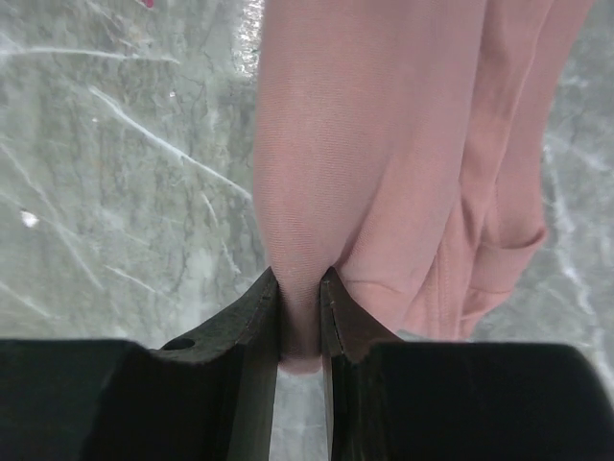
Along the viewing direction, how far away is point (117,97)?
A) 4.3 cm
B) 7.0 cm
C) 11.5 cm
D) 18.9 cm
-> D
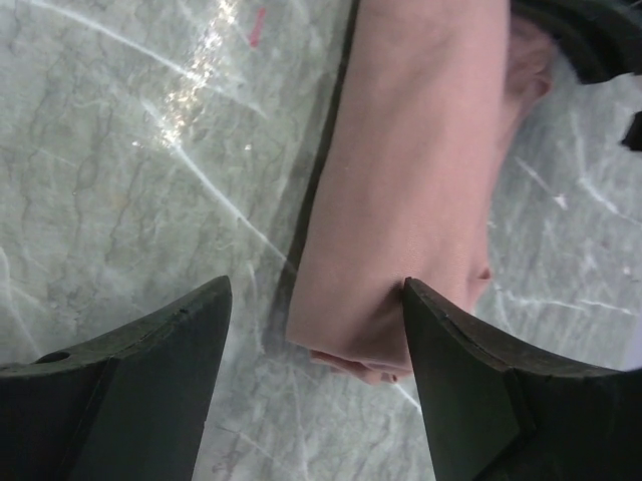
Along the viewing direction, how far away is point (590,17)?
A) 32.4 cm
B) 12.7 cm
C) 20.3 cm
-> C
